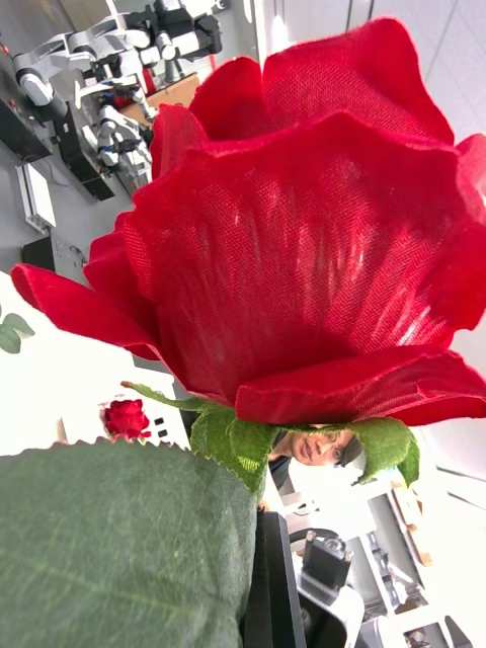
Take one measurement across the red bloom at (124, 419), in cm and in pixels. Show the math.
Real size ≈ 7.3 cm
Endpoints: (105, 421), (147, 417)
Apparent size = √((147 − 105)² + (421 − 417)²) = 42 px
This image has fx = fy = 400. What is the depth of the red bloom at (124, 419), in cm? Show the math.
Depth = focal length × real size / apparent size = 400 × 7.3 / 42 = 69.5 cm
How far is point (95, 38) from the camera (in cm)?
215.8
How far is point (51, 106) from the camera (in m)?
2.47
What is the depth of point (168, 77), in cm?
496.2
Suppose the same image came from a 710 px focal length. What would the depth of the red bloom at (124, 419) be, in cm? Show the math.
Depth = focal length × real size / apparent size = 710 × 7.3 / 42 = 123.4 cm
